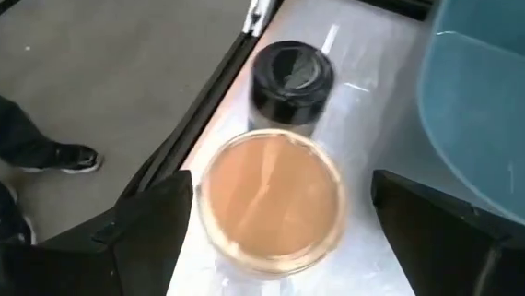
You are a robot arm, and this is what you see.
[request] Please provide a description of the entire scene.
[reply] Two dark gripper fingers extend into the view on either side of a round container with a tan top, which is near a black-topped container on a pale, shiny surface. Part of a teal-blue container is visible on the right. Beyond the edge of the surface, a grey floor can be seen on the left, along with a person's dark trouser leg and shoe.
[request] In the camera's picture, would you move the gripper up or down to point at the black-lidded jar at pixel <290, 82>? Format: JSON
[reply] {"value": "up"}
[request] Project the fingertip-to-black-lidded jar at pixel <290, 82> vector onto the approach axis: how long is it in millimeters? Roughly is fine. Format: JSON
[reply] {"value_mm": 53}
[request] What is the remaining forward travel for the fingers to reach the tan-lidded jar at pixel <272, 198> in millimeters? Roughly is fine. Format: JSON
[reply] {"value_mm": 14}
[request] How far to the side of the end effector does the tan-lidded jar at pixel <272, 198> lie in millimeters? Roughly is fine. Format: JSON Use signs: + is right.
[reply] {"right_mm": -4}
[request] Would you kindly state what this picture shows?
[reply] The picture shows a round, tan-topped container between two dark gripper fingers, with a black-topped container just behind it on a pale surface.
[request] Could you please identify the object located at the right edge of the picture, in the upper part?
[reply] It appears to be part of a smooth, teal-blue container with a curved rim.
